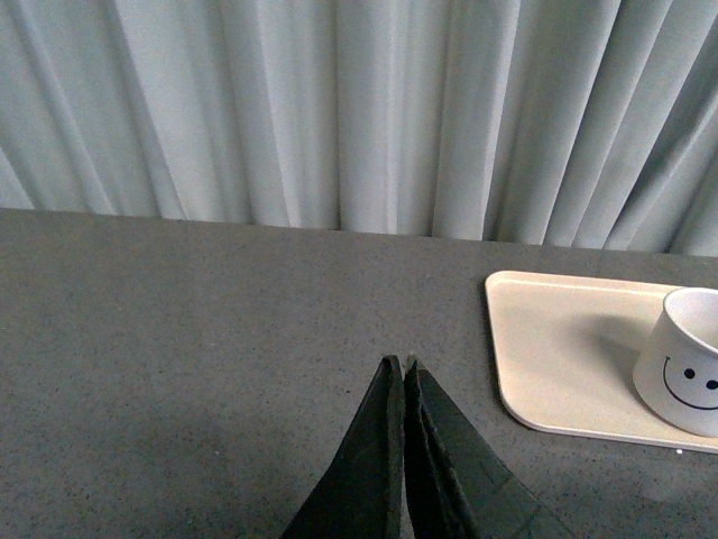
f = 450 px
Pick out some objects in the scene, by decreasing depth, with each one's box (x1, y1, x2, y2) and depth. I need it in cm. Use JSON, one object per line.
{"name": "gray curtain", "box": [0, 0, 718, 256], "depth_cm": 50.5}
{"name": "beige tray", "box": [486, 272, 718, 453], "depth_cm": 44.0}
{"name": "white smiley face mug", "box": [633, 287, 718, 437], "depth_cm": 33.9}

